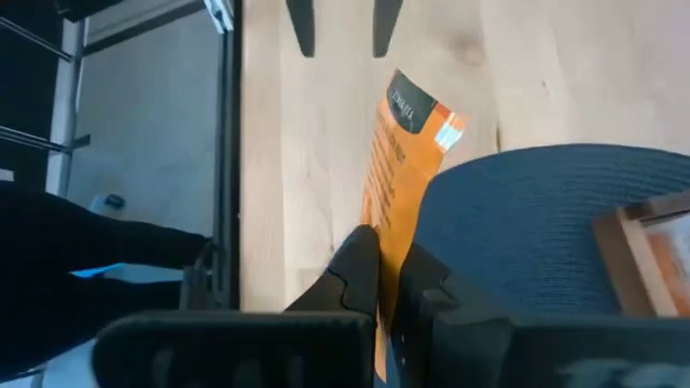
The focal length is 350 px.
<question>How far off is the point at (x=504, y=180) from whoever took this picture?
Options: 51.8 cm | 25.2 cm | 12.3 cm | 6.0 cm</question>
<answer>25.2 cm</answer>
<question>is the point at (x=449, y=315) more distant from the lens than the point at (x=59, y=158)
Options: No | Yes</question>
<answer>No</answer>
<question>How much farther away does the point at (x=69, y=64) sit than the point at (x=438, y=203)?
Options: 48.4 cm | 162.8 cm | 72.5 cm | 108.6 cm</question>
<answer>162.8 cm</answer>
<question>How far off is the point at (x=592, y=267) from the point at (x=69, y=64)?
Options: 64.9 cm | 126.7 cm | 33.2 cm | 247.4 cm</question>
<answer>247.4 cm</answer>
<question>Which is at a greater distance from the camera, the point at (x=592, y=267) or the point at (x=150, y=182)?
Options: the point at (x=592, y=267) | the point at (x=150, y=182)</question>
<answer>the point at (x=150, y=182)</answer>
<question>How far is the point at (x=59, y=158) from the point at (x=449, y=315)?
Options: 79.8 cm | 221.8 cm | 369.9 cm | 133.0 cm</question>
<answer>221.8 cm</answer>
